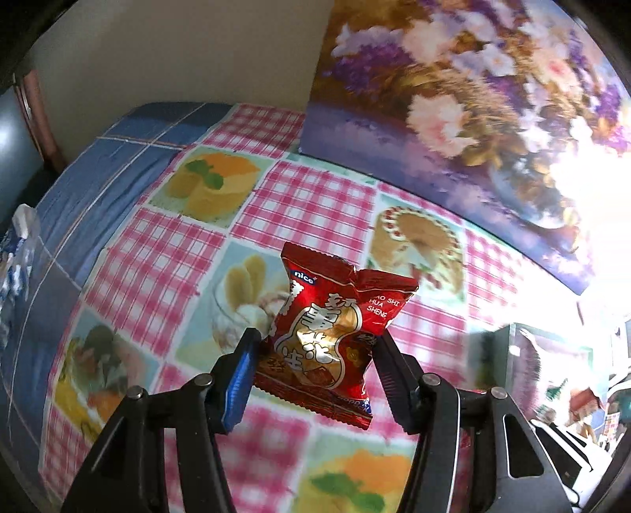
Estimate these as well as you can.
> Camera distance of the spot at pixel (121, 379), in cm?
13.9 centimetres.
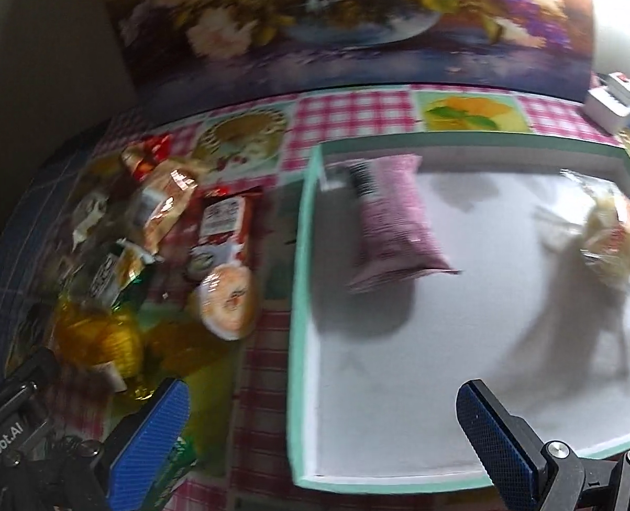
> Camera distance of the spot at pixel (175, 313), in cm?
22.9 centimetres.
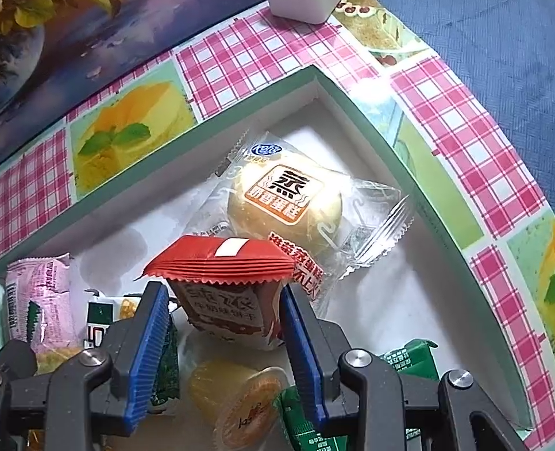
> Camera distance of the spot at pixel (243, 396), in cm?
13.7 centimetres.
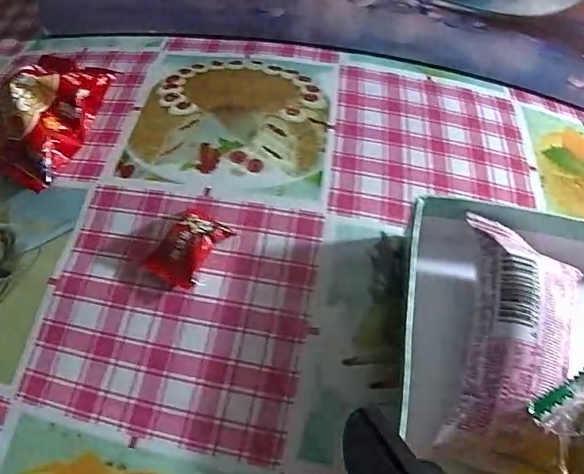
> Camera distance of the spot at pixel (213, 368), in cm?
20.0 centimetres.
